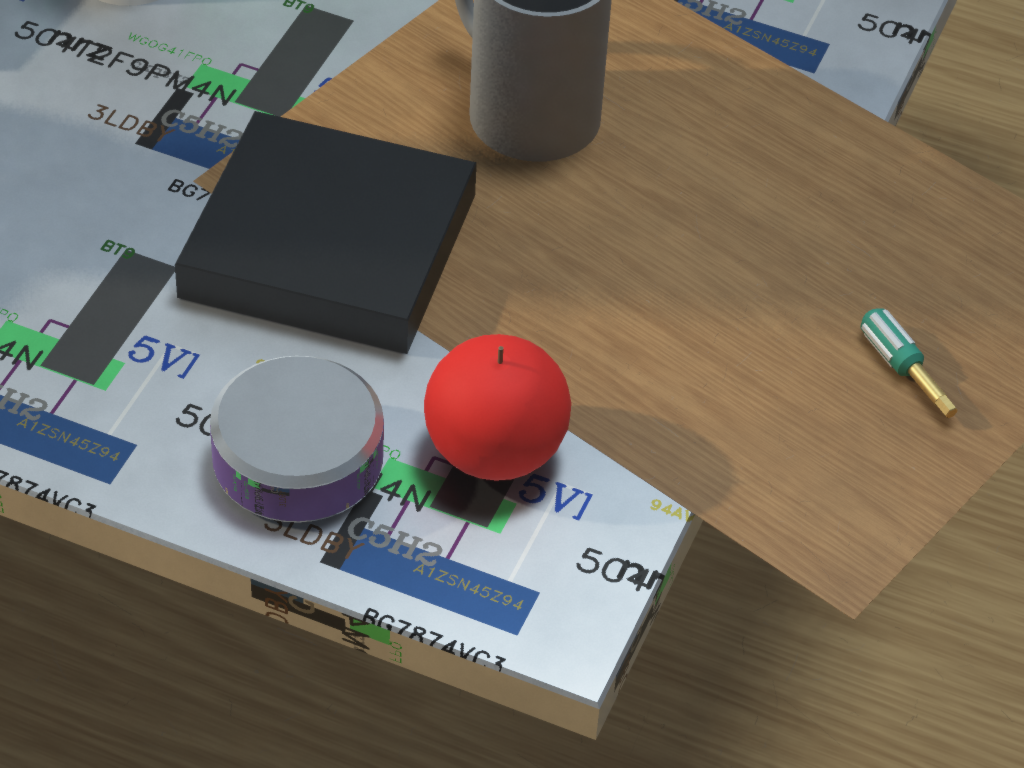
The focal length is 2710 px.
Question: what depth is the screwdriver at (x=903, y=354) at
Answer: 1.40 m

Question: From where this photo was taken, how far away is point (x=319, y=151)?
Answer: 1.46 m

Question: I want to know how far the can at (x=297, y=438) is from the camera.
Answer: 1.32 m

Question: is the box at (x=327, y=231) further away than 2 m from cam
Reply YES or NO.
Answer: NO

